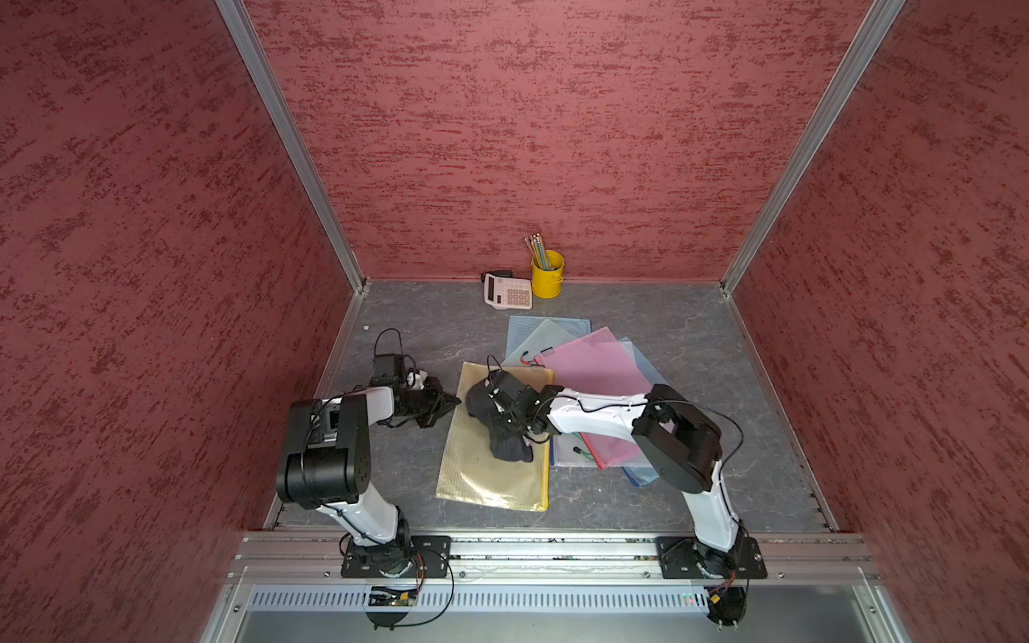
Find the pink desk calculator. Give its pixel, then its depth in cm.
(504, 290), 117.7 cm
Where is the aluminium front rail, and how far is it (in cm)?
(484, 560), 76.5 cm
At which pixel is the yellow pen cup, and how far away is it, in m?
(546, 285), 1.159 m
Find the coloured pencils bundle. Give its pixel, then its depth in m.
(534, 241), 1.097 m
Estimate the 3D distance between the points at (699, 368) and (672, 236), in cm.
38.4
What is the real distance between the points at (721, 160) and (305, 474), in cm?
105.3
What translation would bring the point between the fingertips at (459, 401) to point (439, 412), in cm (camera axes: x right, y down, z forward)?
-3.2, 0.9, -7.6
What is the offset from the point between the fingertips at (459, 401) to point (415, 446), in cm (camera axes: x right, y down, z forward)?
-9.3, 9.4, -4.7
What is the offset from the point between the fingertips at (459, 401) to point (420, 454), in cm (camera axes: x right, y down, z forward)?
-7.9, 10.9, -5.8
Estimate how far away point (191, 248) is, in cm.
64.5
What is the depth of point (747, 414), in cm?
95.7
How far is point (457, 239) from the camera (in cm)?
113.5
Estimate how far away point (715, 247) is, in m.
1.16
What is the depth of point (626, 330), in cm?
111.8
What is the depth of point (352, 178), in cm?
98.8
